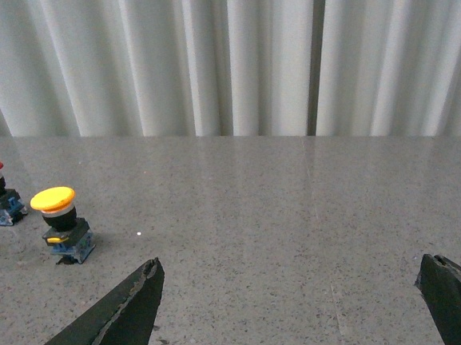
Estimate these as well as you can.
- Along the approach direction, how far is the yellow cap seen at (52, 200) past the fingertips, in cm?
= 18.0
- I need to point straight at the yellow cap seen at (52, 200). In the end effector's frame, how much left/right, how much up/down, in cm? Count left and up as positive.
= (20.1, -8.3)
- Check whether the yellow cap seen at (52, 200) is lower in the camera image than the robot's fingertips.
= no
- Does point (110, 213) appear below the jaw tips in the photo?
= no
